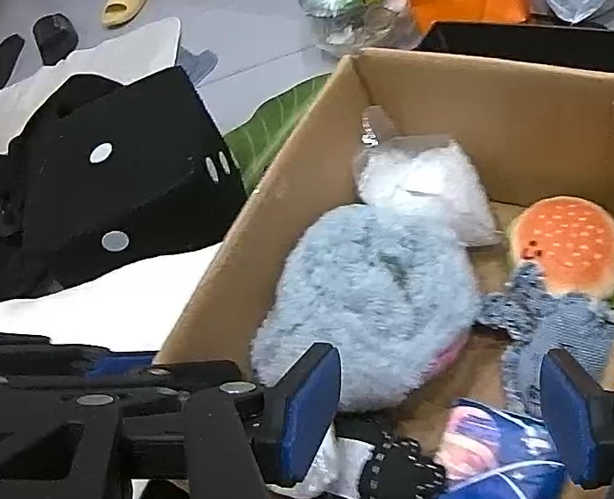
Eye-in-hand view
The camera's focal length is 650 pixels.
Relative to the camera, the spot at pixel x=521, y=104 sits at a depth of 26.3 centimeters.
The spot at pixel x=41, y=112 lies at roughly 119.1 centimeters from the camera.
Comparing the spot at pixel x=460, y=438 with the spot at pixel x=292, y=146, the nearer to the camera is the spot at pixel x=460, y=438.
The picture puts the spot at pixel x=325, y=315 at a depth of 25.0 centimeters.
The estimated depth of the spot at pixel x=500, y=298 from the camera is 26.9 centimeters.
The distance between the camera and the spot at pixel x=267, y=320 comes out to 27.1 centimeters.
